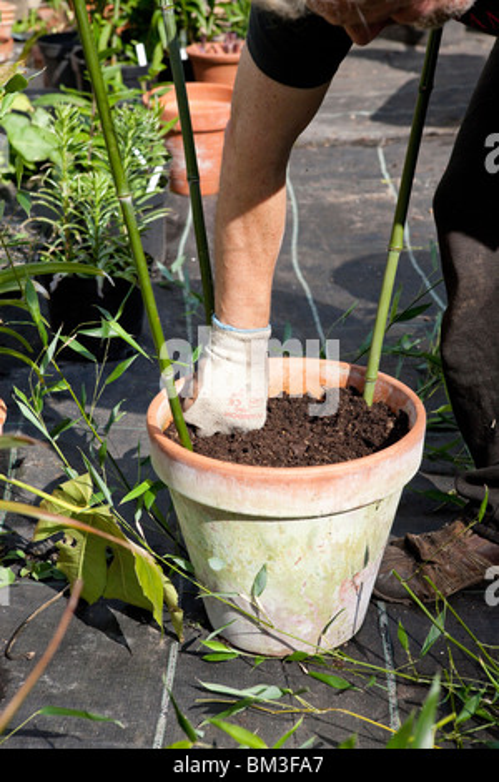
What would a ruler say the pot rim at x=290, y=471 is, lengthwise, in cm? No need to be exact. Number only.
32
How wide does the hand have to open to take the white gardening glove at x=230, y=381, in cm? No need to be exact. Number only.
9
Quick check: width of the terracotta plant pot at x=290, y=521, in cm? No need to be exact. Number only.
37
